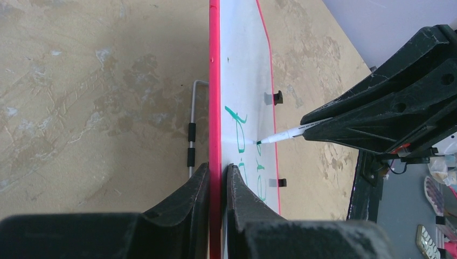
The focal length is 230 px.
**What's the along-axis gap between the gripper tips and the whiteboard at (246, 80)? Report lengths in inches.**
Roughly 3.9 inches.

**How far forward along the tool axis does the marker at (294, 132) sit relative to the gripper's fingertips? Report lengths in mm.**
70 millimetres from the fingertips.

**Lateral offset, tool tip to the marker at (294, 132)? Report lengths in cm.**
From here, 7.0 centimetres to the right.

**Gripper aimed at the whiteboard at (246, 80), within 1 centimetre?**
no

